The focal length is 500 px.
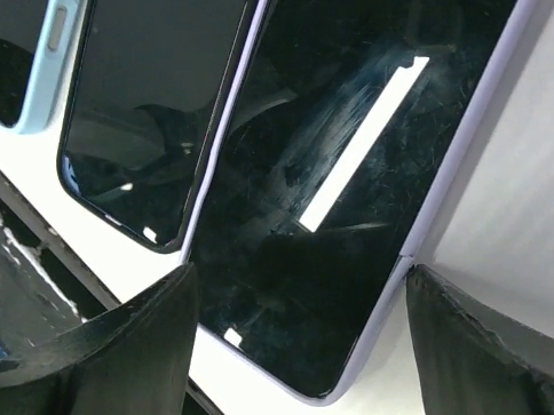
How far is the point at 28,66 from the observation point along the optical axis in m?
0.215

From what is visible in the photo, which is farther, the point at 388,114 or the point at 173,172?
the point at 173,172

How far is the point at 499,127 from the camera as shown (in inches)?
5.26

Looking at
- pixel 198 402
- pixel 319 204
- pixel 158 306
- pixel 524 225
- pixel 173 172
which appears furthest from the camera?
pixel 198 402

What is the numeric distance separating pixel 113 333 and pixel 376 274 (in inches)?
3.18

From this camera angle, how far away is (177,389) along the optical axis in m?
0.124

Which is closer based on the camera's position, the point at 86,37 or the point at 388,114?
the point at 388,114

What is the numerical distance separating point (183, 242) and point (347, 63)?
8.7 cm

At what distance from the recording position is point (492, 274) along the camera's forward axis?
0.138m

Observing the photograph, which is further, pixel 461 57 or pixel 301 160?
pixel 301 160

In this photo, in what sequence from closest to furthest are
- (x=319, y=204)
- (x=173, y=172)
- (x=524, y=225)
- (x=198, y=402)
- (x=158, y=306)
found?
(x=158, y=306) < (x=524, y=225) < (x=319, y=204) < (x=173, y=172) < (x=198, y=402)

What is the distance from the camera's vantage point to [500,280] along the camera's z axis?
137 mm

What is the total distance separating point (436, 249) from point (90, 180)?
5.49 inches

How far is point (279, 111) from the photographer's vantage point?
0.157m

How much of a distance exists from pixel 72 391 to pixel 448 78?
4.47 inches

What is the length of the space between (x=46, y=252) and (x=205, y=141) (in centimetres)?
11.7

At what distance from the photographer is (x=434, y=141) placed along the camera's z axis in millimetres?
134

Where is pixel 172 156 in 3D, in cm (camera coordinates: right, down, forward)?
(-3.8, -1.9, 18.3)

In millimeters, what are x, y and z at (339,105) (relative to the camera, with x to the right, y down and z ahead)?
(19, -30, 147)

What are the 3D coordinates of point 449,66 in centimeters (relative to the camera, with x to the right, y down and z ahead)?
(4.6, -3.8, 13.0)

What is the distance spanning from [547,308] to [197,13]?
5.67 inches

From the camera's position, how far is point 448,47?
0.426 ft

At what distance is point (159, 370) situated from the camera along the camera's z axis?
109 mm
